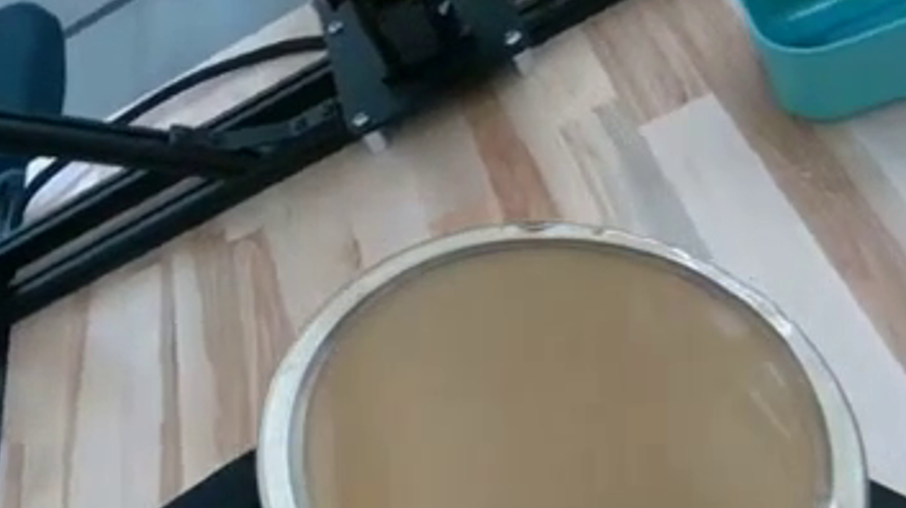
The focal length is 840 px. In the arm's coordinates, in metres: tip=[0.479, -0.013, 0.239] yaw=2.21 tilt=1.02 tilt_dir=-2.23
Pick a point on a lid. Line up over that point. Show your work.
Lid: pixel (565, 460)
Going straight down, the gripper lands at: (544, 476)
Gap right in the picture ≈ 0.009 m
Gap up in the picture ≈ -0.009 m
Picture right, in the arm's axes = (cos(yaw), sin(yaw)) = (cos(2.21), sin(2.21)) = (-0.597, 0.803)
Picture up, in the arm's axes = (-sin(yaw), cos(yaw)) = (-0.803, -0.597)
Move = gap right × picture right + gap up × picture up = 0.009 × (-0.597, 0.803) + (-0.009) × (-0.803, -0.597) = (0.002, 0.013) m
New position = tip + move = (0.479, -0.013) + (0.002, 0.013) = (0.481, 0.000) m
Length of the move = √(0.002² + 0.013²) = 0.013 m
Already lined up (within 0.02 m)? 0.013 < 0.02, so yes
